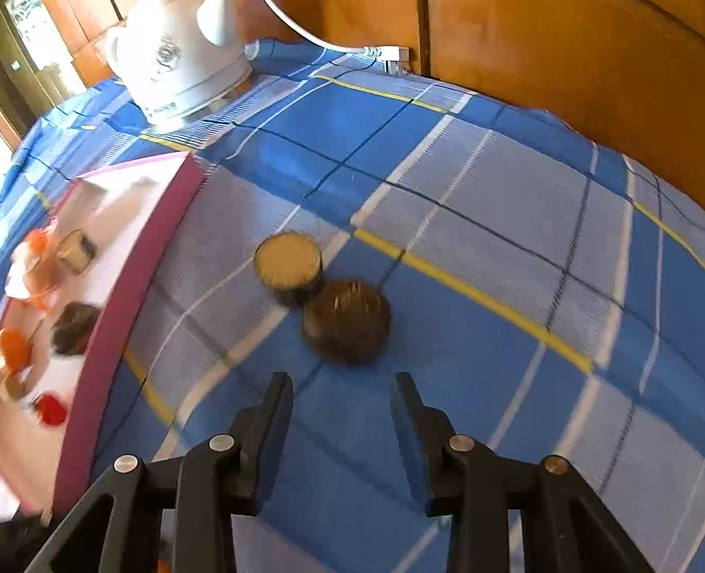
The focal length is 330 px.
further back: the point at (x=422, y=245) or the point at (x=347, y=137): the point at (x=347, y=137)
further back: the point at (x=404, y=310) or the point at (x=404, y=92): the point at (x=404, y=92)
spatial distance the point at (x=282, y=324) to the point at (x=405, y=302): 68 mm
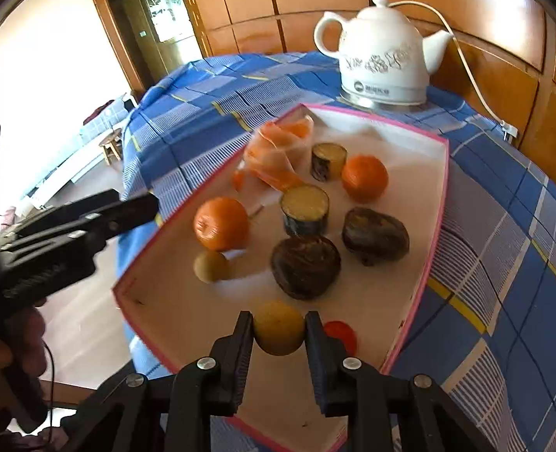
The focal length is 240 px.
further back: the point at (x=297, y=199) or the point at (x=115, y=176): the point at (x=115, y=176)
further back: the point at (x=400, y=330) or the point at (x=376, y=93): the point at (x=376, y=93)
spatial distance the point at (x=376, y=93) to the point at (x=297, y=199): 256 mm
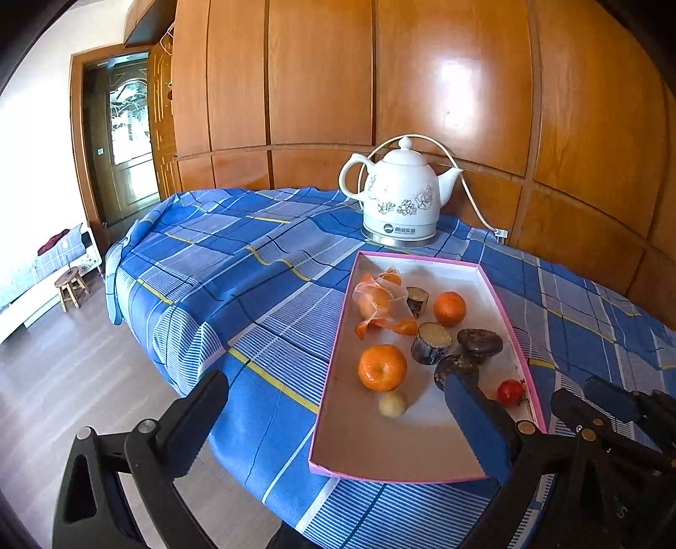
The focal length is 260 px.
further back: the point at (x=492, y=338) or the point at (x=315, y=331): the point at (x=315, y=331)
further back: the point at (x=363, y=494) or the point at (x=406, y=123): the point at (x=406, y=123)
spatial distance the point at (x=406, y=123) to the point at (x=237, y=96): 629 mm
